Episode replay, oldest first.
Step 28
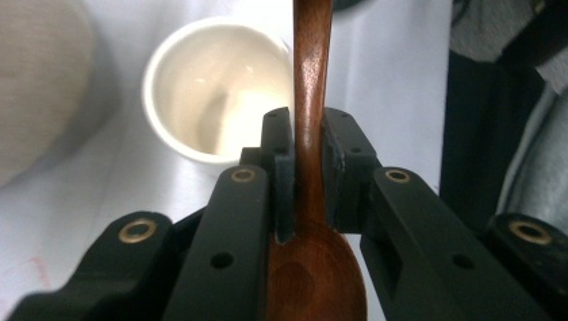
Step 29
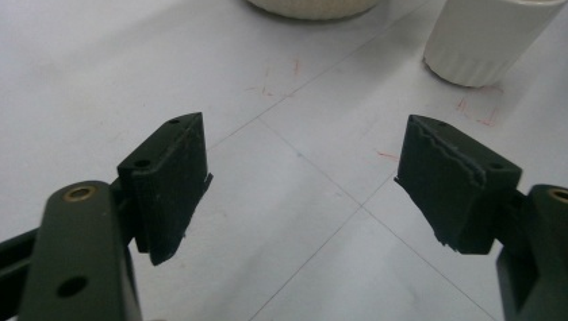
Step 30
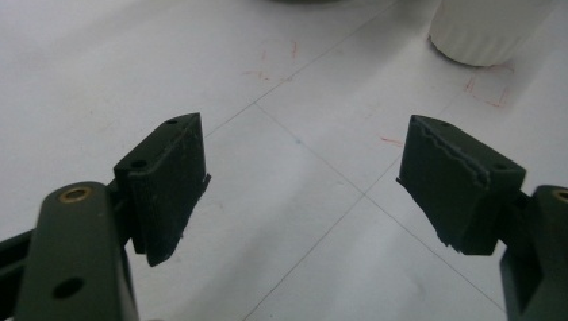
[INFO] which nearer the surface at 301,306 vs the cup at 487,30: The surface at 301,306.
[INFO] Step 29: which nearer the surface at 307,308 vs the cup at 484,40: The surface at 307,308.
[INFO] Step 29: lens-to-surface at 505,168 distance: 7.1 cm.
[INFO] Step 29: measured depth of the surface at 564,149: 19.5 cm.
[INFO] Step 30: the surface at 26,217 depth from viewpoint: 15.2 cm.
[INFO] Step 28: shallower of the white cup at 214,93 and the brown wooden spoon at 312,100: The brown wooden spoon.
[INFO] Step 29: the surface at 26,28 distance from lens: 25.5 cm.
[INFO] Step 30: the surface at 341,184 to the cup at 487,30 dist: 13.8 cm.
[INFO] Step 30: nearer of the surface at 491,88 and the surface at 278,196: The surface at 278,196.
